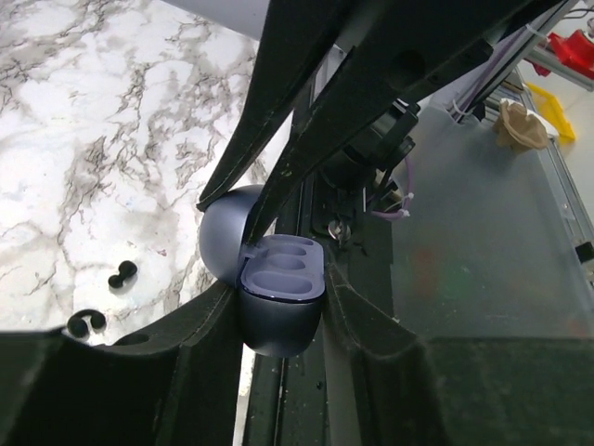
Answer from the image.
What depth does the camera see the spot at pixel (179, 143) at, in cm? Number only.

43.1

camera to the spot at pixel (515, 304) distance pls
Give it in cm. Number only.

50.6

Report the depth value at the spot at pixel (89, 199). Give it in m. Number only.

0.356

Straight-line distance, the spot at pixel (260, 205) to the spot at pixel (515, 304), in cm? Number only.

51.4

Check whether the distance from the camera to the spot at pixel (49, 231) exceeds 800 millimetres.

No

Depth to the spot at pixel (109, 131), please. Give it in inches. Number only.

15.9

